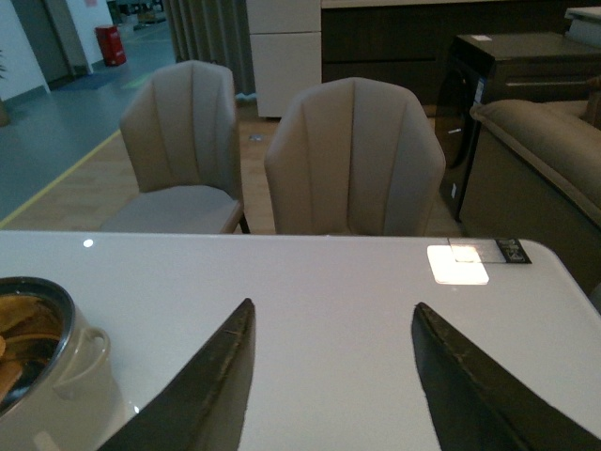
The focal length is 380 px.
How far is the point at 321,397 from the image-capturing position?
0.48 meters

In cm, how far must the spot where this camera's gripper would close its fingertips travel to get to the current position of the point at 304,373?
44.4

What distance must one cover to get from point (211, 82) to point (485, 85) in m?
1.21

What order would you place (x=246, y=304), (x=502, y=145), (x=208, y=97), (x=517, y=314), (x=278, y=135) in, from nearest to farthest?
(x=246, y=304), (x=517, y=314), (x=278, y=135), (x=208, y=97), (x=502, y=145)

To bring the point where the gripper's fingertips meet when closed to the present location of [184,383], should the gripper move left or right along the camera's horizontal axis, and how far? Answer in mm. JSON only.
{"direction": "left", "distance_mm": 29}

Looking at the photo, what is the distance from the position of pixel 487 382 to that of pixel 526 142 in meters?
1.54

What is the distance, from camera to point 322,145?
1.02m

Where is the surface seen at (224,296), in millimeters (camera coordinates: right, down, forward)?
(-129, 113, 639)

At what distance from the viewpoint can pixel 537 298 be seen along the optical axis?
2.021 ft

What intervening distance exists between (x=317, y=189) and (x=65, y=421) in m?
0.82

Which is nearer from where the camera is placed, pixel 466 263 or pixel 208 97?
pixel 466 263

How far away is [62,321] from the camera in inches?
16.75

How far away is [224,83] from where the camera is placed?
1.22 metres

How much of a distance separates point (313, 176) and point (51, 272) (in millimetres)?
658

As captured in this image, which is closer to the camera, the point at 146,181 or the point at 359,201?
the point at 359,201

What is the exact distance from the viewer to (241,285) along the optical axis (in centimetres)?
66.3

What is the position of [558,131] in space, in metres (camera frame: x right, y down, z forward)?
(0.868, -0.334, 1.248)

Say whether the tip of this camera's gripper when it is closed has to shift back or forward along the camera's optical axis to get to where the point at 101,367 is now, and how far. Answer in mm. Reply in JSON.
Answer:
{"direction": "forward", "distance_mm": 303}

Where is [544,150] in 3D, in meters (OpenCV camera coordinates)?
(0.826, -0.269, 1.257)

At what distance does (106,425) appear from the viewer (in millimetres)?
437

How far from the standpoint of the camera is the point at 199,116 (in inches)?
50.63

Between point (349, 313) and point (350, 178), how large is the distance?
0.56 meters

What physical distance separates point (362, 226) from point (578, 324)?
2.083 ft

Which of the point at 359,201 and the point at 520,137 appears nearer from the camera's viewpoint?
the point at 359,201

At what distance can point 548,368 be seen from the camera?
0.51 m

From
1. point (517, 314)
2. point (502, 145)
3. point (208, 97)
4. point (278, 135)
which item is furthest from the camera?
point (502, 145)

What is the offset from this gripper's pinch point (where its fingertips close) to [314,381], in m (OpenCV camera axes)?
(0.010, 0.180, 0.397)
